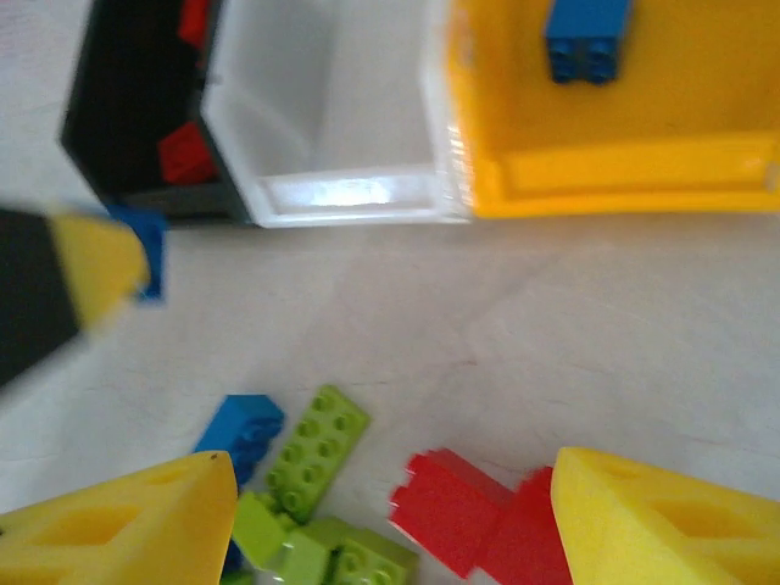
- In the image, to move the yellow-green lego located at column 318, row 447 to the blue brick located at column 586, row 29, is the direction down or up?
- Up
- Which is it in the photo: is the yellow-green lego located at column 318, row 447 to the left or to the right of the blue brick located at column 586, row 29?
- Left
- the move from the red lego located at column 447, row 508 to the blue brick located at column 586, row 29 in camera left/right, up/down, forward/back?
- Right by 59 mm / up by 195 mm / forward by 6 mm
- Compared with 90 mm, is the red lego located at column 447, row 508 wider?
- Nope
